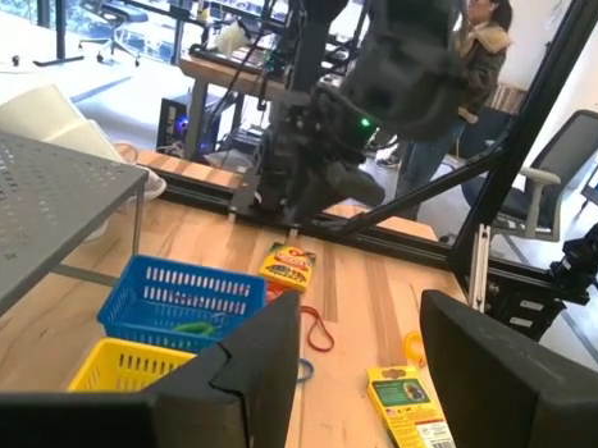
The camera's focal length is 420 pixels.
<question>To approach the yellow basket at (124,365), should a gripper at the image's centre head left or right in the picture? Answer in JSON.</question>
<answer>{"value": "left"}</answer>
<question>As a diptych made by cutting this image in two, which panel omits the part of the box at (409,411), right or left? Answer in JSON.</question>
<answer>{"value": "left"}</answer>
